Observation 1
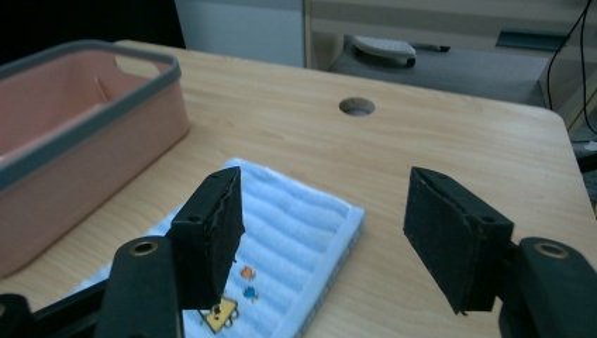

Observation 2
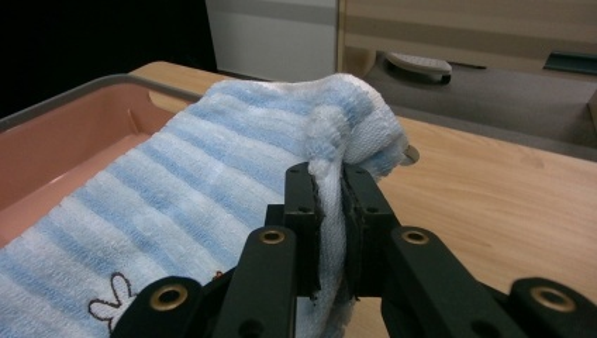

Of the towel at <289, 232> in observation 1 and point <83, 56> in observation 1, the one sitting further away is point <83, 56> in observation 1.
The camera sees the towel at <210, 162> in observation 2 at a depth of 154 mm.
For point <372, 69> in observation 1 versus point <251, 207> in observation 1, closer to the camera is point <251, 207> in observation 1.
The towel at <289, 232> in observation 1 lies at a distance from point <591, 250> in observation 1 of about 244 mm.
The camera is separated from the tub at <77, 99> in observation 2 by 364 mm.
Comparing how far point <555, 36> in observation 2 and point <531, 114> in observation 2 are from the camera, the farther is point <531, 114> in observation 2.
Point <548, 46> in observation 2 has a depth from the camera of 1038 mm.
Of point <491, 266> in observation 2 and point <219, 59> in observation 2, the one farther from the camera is point <219, 59> in observation 2.
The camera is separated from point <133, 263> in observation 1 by 61 mm.
